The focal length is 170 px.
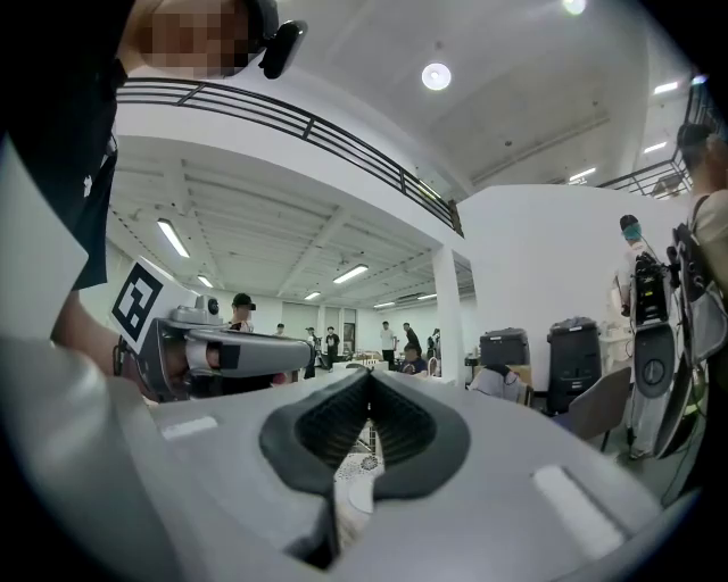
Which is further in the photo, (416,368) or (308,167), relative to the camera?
(416,368)

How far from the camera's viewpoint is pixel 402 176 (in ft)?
7.794

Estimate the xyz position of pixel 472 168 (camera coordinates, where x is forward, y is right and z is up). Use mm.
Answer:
(4353, 3303, 3716)

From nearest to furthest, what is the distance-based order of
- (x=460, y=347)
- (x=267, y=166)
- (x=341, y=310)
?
(x=267, y=166) → (x=460, y=347) → (x=341, y=310)

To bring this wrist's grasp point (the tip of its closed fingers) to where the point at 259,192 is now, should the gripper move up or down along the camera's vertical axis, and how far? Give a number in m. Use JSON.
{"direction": "up", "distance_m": 1.054}

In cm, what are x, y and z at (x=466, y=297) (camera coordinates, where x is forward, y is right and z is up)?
(486.0, 301.9, -37.7)

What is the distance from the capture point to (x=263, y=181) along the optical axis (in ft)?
4.612

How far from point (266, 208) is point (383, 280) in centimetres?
282.1

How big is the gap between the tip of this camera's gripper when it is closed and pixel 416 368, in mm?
2533

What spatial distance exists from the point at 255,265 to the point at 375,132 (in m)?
3.763

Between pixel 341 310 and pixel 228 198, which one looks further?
pixel 341 310

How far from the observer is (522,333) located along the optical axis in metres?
1.566

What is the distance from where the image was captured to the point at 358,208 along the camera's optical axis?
164.8 centimetres

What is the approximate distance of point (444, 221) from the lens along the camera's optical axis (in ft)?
9.868

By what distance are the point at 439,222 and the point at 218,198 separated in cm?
294.9

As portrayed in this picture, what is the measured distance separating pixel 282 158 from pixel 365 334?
5.190m

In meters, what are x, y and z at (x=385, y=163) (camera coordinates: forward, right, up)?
(2.286, 0.244, 1.863)

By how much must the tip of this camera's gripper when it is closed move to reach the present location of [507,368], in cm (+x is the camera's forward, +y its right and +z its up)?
(106.2, 122.3, -68.3)

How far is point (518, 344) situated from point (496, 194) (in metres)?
2.593

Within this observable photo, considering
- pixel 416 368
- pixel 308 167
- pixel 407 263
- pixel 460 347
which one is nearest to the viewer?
pixel 308 167

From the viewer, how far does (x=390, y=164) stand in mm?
2314

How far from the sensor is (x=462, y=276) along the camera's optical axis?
13.679ft

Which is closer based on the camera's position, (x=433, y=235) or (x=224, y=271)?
(x=433, y=235)

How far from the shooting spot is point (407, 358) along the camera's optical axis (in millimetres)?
2420

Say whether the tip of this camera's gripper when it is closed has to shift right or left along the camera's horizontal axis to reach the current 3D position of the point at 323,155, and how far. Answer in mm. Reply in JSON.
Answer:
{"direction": "left", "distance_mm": 416}

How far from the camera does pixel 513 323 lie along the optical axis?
2.047 metres

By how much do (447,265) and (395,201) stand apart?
3.752 feet
